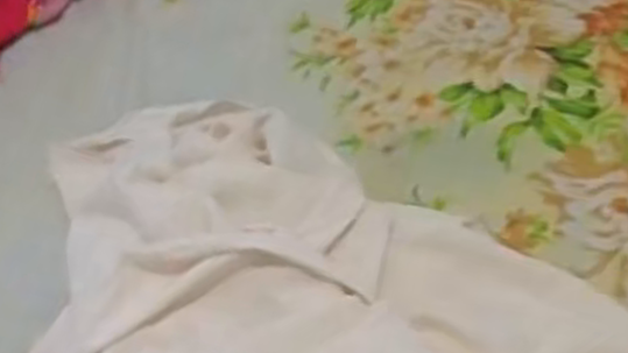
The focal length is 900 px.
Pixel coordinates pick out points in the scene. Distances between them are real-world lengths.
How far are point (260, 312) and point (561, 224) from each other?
354 millimetres

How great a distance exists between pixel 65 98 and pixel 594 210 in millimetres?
547

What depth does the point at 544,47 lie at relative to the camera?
3.402 feet

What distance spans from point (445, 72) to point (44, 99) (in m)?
0.433

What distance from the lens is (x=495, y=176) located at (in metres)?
0.864

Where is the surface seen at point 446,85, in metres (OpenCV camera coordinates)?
(0.142, -0.097, 0.972)

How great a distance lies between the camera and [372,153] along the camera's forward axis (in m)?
0.901

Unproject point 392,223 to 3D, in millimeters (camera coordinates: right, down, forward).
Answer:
(60, 36, 702)

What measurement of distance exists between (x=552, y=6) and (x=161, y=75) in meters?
0.476

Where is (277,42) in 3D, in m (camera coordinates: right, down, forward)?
(-0.042, -0.156, 1.048)

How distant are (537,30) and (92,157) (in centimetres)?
53.8

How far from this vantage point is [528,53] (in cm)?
102.3

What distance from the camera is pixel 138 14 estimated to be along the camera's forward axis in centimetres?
109.8

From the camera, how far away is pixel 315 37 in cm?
104.4

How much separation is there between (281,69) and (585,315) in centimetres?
47.1

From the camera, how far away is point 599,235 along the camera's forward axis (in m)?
0.802

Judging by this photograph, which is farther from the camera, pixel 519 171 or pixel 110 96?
pixel 110 96

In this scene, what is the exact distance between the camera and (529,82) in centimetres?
97.5

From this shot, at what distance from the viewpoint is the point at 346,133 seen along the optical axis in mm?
926
